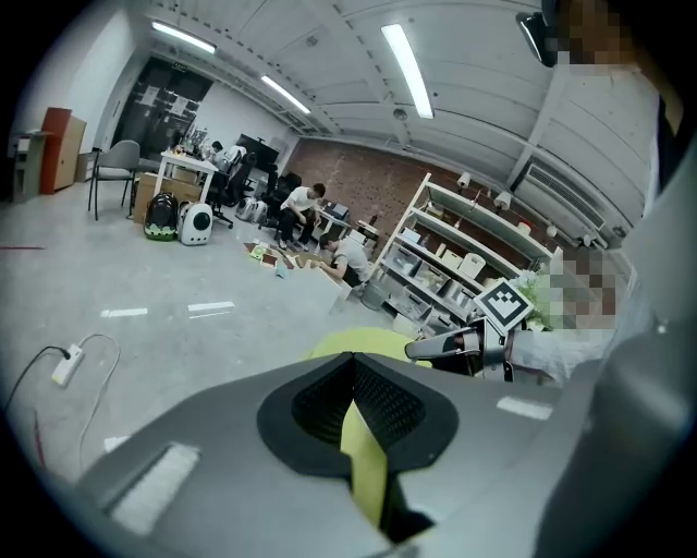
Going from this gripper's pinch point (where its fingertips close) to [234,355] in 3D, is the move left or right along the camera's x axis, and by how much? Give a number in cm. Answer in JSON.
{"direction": "left", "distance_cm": 63.5}

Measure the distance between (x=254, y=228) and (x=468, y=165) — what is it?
12.740 feet

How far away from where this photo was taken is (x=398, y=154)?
2.75 meters

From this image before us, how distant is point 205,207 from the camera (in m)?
1.18

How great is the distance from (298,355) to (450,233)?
225.3 cm

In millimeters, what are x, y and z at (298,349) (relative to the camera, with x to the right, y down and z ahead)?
(-350, 496, 1016)

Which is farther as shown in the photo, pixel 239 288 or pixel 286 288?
pixel 286 288

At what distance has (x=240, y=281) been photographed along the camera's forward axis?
1250 mm

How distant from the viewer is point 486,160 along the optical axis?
1.83 meters

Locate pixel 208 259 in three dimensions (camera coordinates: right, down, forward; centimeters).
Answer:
(-129.6, -13.8, 121.6)

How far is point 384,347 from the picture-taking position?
0.37m

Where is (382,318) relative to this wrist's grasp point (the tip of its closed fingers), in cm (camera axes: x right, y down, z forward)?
(39.5, 50.7, 193.6)

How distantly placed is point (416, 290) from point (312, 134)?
503.0 centimetres

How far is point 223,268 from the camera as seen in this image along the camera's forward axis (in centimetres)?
125.2

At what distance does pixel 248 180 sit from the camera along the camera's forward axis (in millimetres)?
3620

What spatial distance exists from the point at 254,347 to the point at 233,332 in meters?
0.16

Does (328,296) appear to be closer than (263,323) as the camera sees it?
No

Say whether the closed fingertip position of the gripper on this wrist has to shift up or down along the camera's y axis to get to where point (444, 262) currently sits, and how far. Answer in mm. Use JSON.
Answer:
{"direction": "up", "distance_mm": 216}

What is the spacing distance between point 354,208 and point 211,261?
8.862 ft

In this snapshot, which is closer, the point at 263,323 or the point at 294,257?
the point at 263,323

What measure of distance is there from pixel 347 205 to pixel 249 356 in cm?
322.3

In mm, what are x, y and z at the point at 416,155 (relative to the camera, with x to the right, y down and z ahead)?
(1185, -2182, 2489)

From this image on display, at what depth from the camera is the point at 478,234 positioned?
2112 millimetres

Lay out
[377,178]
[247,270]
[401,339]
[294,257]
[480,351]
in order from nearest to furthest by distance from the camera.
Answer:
1. [480,351]
2. [401,339]
3. [247,270]
4. [294,257]
5. [377,178]

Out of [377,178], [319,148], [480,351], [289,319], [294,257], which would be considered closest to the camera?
[480,351]

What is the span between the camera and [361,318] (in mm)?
1788

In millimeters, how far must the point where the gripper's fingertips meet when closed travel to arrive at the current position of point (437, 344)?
156
